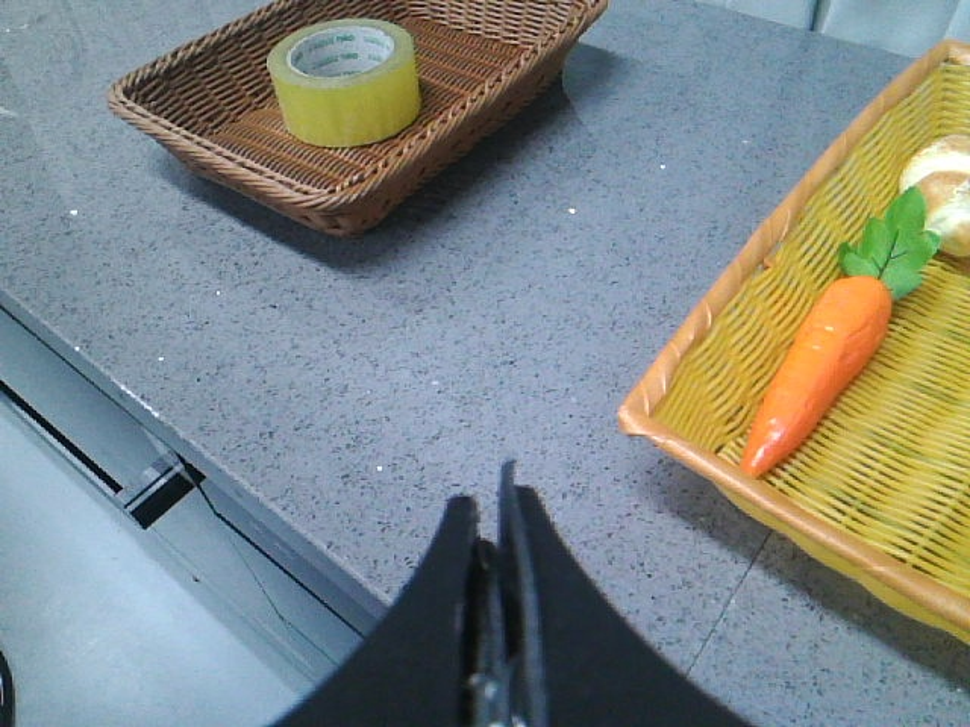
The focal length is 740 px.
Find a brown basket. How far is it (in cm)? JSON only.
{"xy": [203, 99], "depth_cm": 59.1}
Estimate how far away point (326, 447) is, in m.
0.404
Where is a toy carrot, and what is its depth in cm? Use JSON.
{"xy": [843, 329], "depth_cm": 38.6}
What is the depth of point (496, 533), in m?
0.097
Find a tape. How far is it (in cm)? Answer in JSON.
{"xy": [352, 53], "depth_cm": 59.6}
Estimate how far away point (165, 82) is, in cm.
56.8
